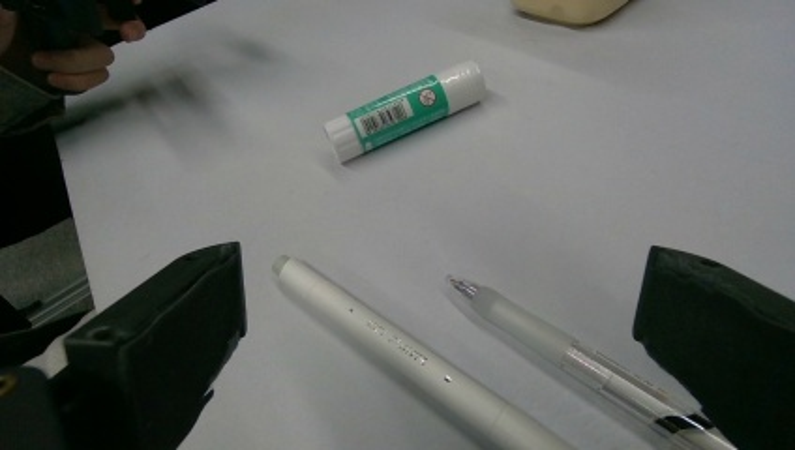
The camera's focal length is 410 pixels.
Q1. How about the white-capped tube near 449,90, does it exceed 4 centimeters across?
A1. No

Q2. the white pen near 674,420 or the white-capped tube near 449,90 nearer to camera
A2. white pen

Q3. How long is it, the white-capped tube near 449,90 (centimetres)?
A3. 9.7

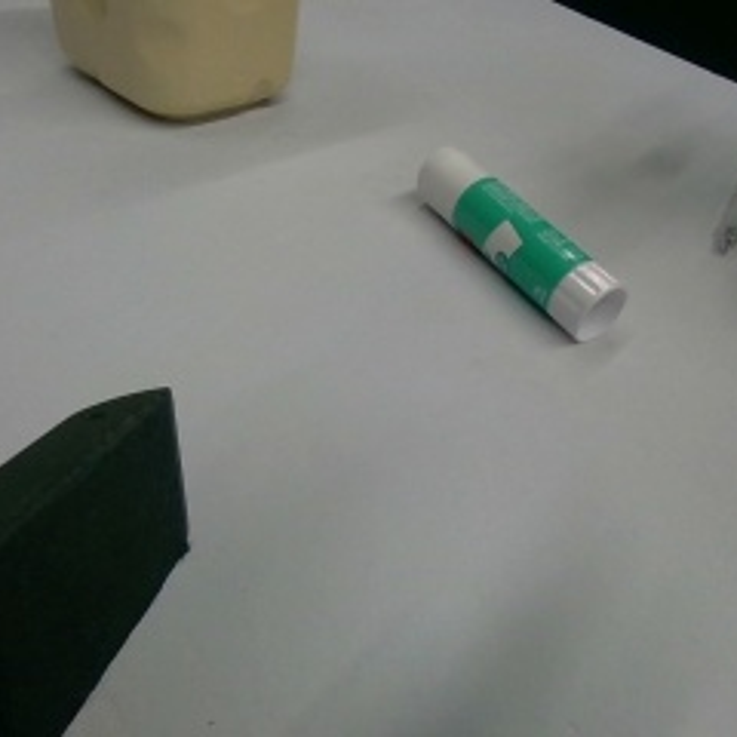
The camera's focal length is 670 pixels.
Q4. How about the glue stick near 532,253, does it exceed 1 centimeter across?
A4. Yes

